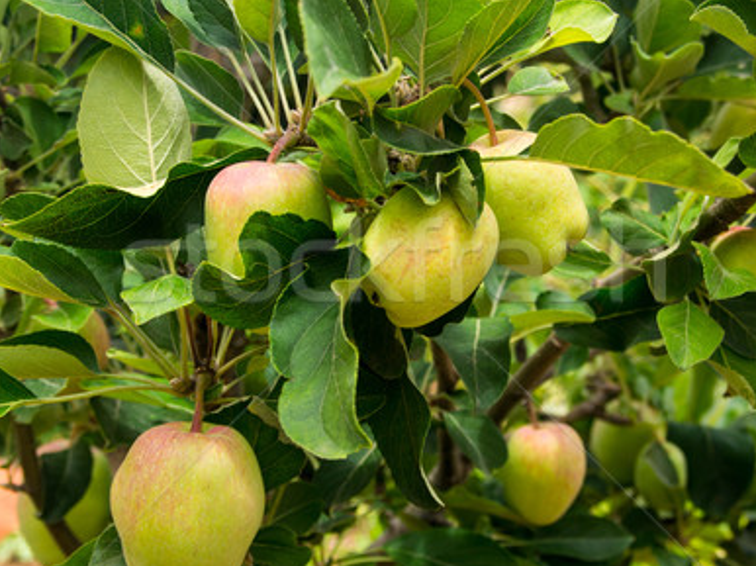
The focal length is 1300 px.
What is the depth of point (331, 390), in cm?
47.4
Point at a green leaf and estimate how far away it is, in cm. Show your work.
Position in the image: (124, 210)
Opposite edges: (8, 232), (257, 155)
Span in pixels = sqrt((257 - 8)^2 + (232 - 155)^2) = 261 px
True span ≈ 10.3 cm
Depth = focal length * true span / span in pixels = 1300 * 10.3 / 261 = 51.3 cm
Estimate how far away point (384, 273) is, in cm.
48.1
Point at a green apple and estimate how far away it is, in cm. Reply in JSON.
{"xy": [187, 508], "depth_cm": 51.0}
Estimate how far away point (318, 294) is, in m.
0.501
